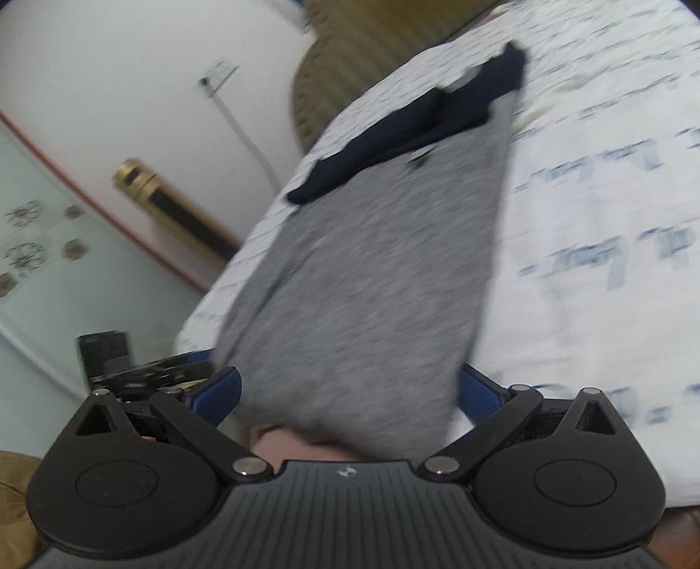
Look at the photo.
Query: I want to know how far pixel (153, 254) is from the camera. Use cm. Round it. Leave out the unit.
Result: 124
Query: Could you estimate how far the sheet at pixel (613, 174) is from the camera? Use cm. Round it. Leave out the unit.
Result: 12
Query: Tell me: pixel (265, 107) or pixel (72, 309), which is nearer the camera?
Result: pixel (72, 309)
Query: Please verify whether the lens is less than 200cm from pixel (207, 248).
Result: yes
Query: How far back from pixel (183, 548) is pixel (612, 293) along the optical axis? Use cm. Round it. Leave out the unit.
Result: 7
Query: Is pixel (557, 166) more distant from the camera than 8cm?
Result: yes
